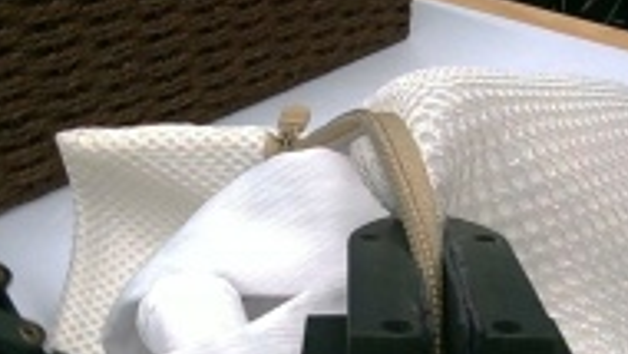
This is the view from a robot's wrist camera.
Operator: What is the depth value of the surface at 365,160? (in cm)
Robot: 15.7cm
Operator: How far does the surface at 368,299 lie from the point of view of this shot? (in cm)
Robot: 8.7cm
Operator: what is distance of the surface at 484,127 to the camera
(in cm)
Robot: 17.9cm
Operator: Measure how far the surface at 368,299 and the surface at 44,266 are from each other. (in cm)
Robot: 24.5cm
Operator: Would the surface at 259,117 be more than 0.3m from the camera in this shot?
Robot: yes
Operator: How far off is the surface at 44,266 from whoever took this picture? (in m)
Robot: 0.301m
